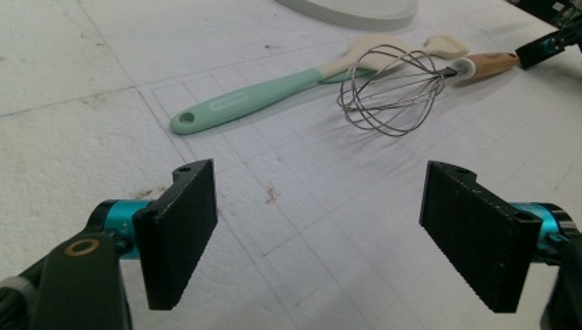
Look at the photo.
Input: Wedging a spacer between the handle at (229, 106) and the whisk, should it be placed just left or right of the whisk in the image?
Output: left
Input: If the wrist camera were rolled a full turn about its viewing axis before the shot, which side of the whisk would the handle appear on, left or right?
Output: left
